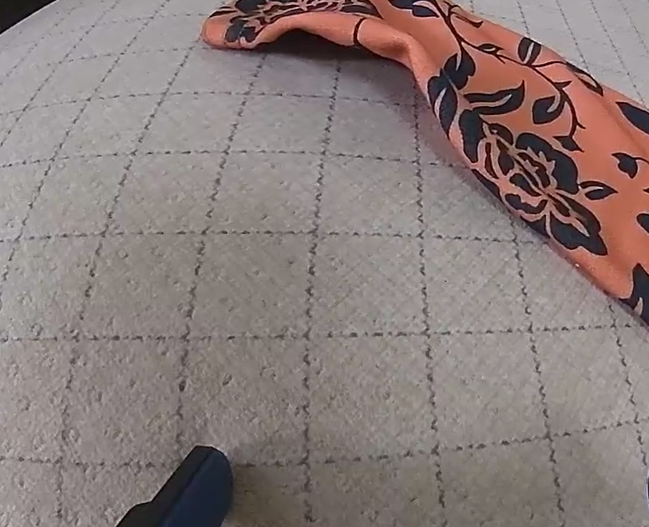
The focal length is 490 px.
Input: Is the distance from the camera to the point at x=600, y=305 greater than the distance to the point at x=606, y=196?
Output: no
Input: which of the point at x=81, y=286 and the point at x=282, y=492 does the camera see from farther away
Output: The point at x=81, y=286 is deeper.
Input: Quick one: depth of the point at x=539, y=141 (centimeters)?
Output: Around 17.5 cm.
